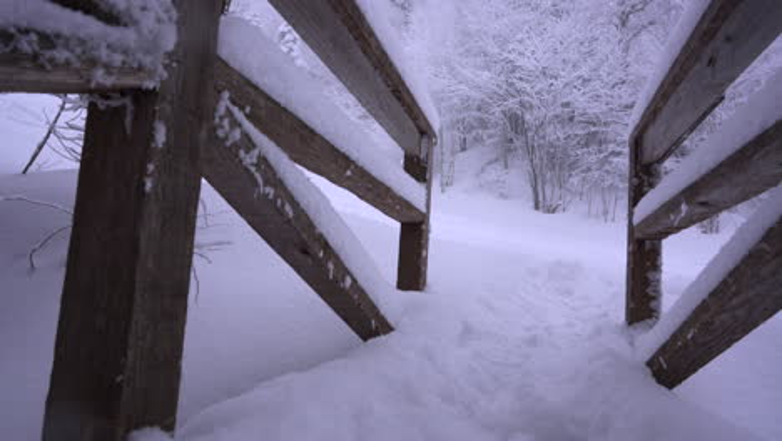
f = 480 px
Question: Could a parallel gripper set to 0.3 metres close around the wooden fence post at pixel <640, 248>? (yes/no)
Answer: Yes.

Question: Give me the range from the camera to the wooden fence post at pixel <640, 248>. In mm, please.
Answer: 2191 millimetres.

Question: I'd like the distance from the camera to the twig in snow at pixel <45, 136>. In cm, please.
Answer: 242.3 centimetres.

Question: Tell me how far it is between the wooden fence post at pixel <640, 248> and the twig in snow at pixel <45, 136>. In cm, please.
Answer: 296.5 centimetres.

